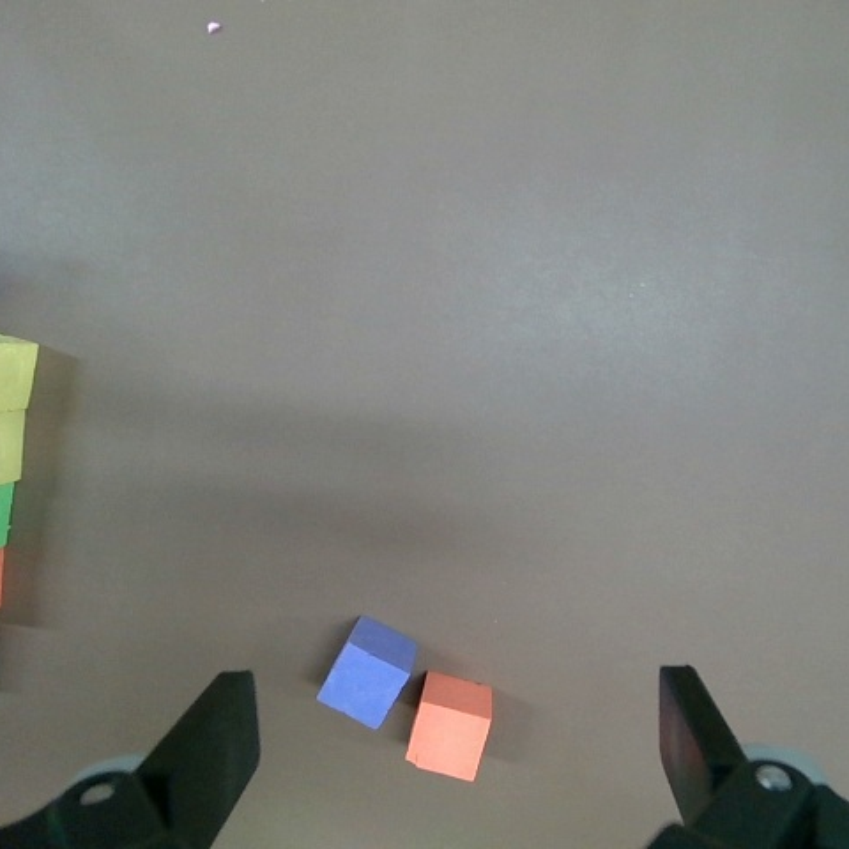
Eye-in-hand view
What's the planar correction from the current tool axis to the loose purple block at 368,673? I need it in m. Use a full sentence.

The in-plane displacement from the gripper axis to the loose purple block at 368,673 amounts to 0.099 metres to the left and 0.191 metres down.

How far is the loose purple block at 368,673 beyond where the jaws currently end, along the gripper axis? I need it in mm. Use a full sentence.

The forward distance from the fingertips along the approach axis to the loose purple block at 368,673 is 387 millimetres.

